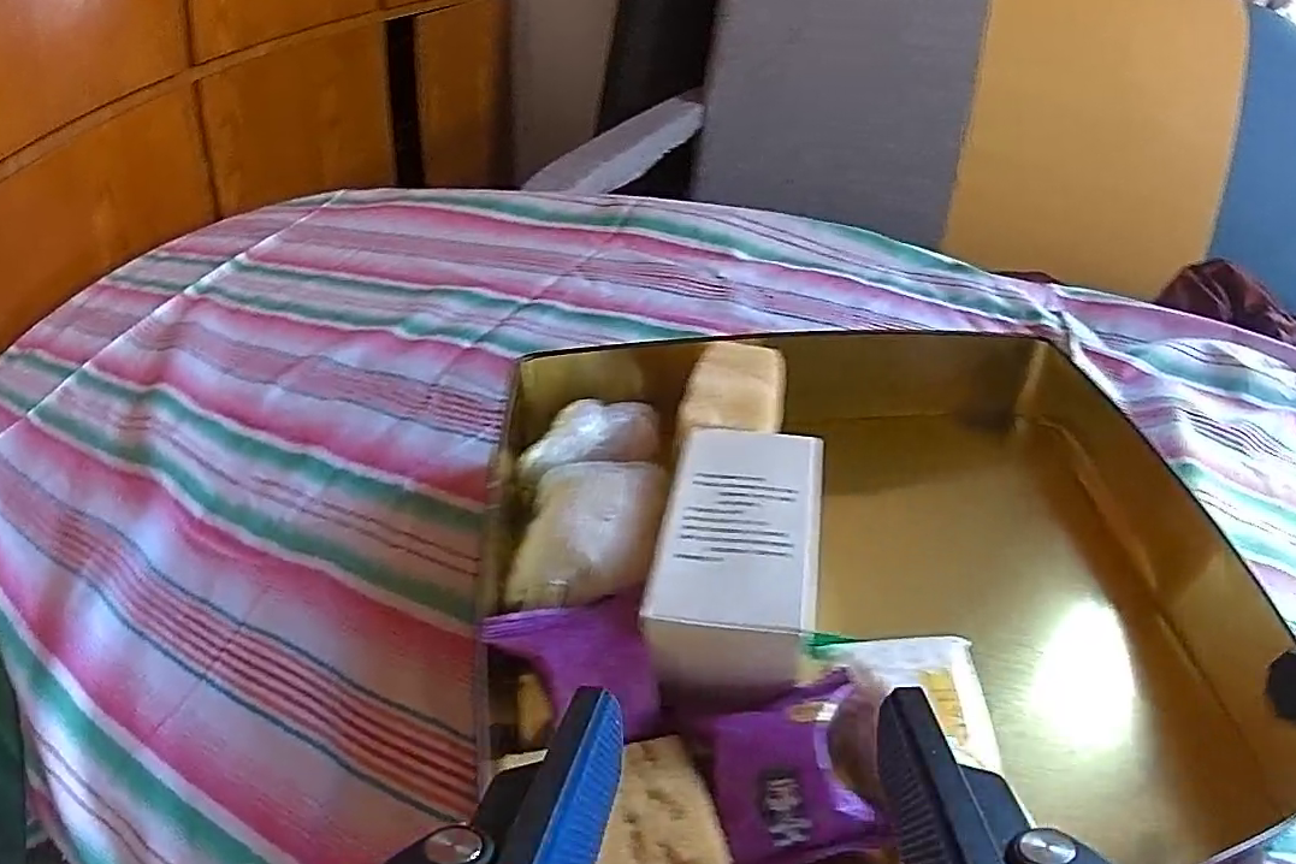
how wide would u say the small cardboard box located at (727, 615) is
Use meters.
0.051

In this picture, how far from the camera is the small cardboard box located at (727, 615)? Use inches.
8.6

